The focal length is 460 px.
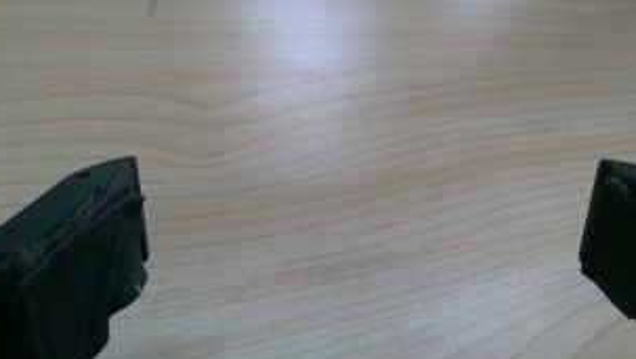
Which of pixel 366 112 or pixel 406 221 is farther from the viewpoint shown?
pixel 366 112

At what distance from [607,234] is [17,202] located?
15.1cm

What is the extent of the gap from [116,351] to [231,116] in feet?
0.30

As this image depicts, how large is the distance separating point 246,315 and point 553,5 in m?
0.26

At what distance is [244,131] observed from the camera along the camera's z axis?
0.546 ft

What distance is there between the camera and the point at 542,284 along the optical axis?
0.14 metres

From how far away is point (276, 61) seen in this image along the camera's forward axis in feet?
0.65

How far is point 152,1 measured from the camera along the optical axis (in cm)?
21.7

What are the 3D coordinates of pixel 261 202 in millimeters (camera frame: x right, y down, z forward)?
(-18, 7, 146)

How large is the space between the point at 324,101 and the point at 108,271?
0.12 meters

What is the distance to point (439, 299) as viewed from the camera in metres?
0.13

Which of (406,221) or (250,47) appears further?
(250,47)

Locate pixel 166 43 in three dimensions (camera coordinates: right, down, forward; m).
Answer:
(-0.065, -0.059, 0.195)

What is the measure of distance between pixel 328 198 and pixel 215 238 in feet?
0.13

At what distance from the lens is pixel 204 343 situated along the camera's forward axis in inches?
4.54

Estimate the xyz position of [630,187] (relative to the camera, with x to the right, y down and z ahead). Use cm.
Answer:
(5.3, 0.1, 7.6)

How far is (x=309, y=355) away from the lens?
0.382ft

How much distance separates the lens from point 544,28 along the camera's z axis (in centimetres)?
25.1

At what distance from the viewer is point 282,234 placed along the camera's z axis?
0.457 feet

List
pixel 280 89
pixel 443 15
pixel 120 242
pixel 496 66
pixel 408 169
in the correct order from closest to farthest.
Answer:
pixel 120 242, pixel 408 169, pixel 280 89, pixel 496 66, pixel 443 15

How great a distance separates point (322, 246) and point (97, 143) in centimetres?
8.4

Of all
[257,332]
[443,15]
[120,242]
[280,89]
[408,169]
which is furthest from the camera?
[443,15]

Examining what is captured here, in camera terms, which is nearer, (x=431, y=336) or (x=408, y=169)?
(x=431, y=336)
